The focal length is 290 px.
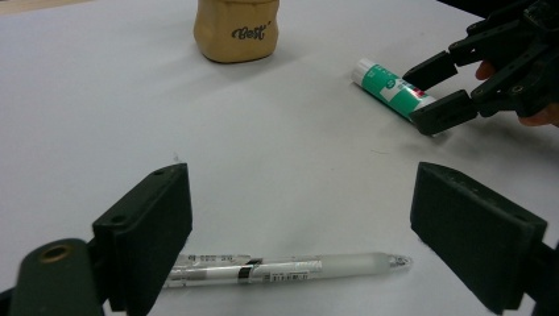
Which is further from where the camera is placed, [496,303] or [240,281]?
[240,281]

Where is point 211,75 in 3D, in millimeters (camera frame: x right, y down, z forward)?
(-64, -78, 268)

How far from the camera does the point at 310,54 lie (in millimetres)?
318

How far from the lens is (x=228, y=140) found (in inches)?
8.46

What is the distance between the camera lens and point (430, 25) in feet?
1.38

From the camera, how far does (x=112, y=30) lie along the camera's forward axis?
0.30 metres

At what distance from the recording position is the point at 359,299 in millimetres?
149

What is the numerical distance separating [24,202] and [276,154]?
0.15 metres

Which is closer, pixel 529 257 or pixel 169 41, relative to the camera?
pixel 529 257

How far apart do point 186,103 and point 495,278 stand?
0.738 feet

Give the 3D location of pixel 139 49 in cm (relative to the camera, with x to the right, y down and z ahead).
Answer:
(-14.0, -10.9, 28.4)

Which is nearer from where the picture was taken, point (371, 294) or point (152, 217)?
point (152, 217)

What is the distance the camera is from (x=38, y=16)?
0.994 ft

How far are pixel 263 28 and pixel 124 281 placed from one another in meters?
0.25

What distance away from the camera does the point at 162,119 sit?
22.2cm

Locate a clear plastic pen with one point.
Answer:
(290,269)

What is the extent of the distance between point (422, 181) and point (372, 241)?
0.300 ft

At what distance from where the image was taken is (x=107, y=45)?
0.926 feet
